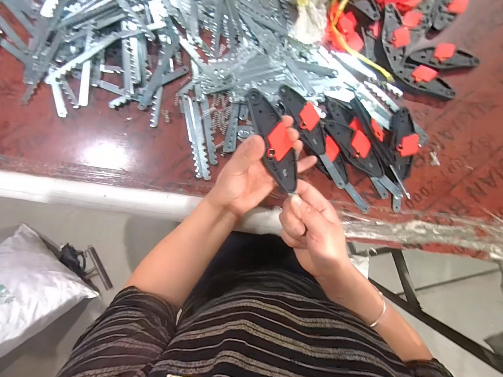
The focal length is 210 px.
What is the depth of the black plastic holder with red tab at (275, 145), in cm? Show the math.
Endpoints: (261, 92), (288, 194)
True size ≈ 12.6 cm
Size in pixels = √((288 - 261)² + (194 - 92)²) = 106 px
Distance from the camera = focal length · true size / size in pixels = 210 · 12.6 / 106 = 25.0 cm
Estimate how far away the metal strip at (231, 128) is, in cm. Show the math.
Endpoints: (238, 103), (228, 153)
True size ≈ 8.8 cm
Size in pixels = √((238 - 228)² + (153 - 103)²) = 51 px
Distance from the camera = focal length · true size / size in pixels = 210 · 8.8 / 51 = 36.2 cm
